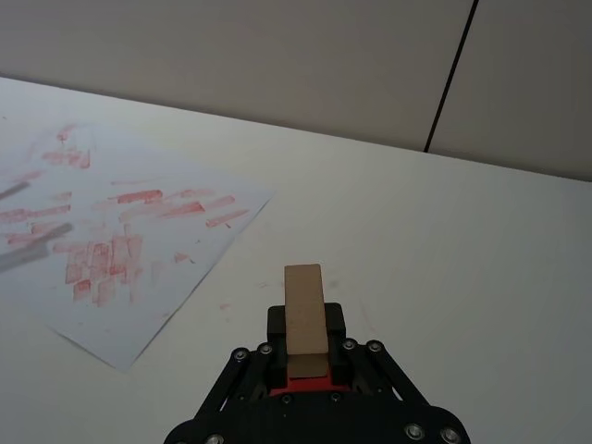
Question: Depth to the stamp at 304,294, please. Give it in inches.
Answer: About 6.5 in.

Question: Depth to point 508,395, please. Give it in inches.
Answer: About 9.5 in.

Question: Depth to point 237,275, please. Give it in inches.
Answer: About 11.7 in.

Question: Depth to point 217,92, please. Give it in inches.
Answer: About 18.5 in.

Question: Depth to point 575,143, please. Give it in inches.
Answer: About 16.3 in.

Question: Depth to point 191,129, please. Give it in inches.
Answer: About 17.5 in.

